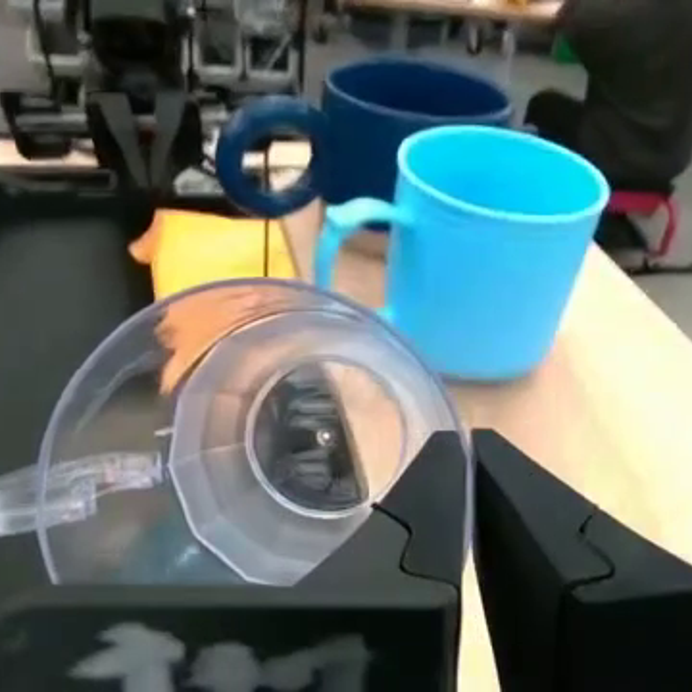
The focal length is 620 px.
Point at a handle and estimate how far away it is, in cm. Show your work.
Location: (277, 114)
Edge pixels: (269, 216), (273, 97)
Apparent size = sqrt((273 - 269)^2 + (216 - 97)^2) = 119 px
True size ≈ 6.3 cm
Depth = focal length * true size / apparent size = 620 * 6.3 / 119 = 32.8 cm
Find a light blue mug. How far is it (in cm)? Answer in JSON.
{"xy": [491, 214], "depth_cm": 23.5}
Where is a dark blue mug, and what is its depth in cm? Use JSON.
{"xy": [448, 102], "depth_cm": 39.2}
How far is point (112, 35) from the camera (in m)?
0.434
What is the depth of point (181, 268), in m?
0.558
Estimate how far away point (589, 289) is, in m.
0.359
